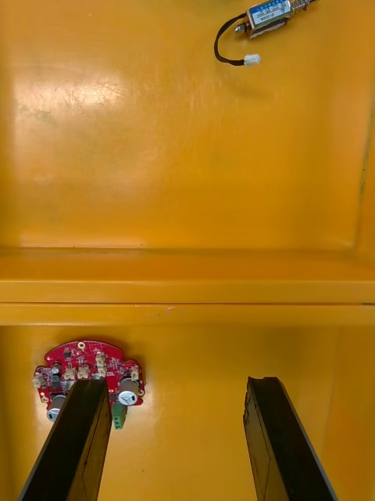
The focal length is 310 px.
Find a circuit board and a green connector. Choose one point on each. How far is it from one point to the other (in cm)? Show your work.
Circuit board: at (62, 365), depth: about 25.4 cm
Green connector: at (119, 412), depth: about 26.4 cm
Gap in the image plane: about 6.3 cm
Depth gap = 26.4 - 25.4 = 1.0 cm
Distance = sqrt(gap in the image plane^2 + depth gap^2) = sqrt(6.3^2 + 1.0^2) = 6.4 cm
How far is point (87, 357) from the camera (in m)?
0.25
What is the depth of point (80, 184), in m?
0.24
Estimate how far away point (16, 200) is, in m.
0.24
